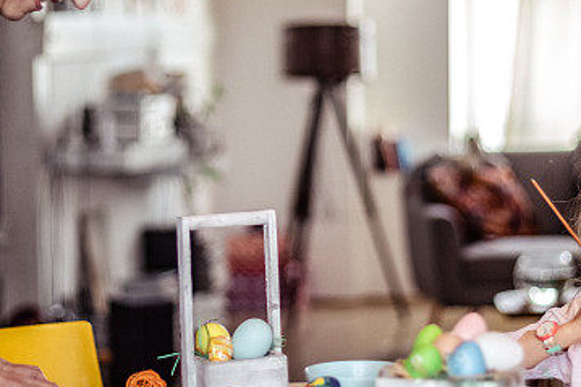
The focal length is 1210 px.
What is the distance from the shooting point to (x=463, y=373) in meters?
1.26

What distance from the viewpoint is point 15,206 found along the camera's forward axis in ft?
17.7

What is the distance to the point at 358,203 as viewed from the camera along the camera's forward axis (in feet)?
24.5

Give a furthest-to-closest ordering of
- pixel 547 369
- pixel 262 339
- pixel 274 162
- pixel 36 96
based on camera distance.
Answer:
1. pixel 274 162
2. pixel 36 96
3. pixel 547 369
4. pixel 262 339

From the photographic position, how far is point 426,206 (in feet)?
19.1

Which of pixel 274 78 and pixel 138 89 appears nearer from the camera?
pixel 138 89

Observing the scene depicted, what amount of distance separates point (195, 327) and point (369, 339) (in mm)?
4570

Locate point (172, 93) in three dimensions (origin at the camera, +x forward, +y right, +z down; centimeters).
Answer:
(612, -60, -51)

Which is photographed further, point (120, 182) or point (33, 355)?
point (120, 182)

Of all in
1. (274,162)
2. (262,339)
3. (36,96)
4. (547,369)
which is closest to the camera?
(262,339)

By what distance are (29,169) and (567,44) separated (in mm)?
3538

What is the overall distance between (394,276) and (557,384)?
4392 mm

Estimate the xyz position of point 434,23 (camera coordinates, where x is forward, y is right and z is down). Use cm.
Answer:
(756, 90, -107)

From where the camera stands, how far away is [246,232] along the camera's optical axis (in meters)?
7.30

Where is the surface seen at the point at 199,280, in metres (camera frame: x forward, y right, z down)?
(6.28, -0.47, 0.45)

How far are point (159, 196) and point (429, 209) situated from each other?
5.71 ft

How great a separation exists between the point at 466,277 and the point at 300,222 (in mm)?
1256

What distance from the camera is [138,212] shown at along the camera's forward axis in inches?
255

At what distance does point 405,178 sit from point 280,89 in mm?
1286

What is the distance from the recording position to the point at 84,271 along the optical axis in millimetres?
5823

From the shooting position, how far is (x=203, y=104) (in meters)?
7.21

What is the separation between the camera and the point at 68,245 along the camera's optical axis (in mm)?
5772
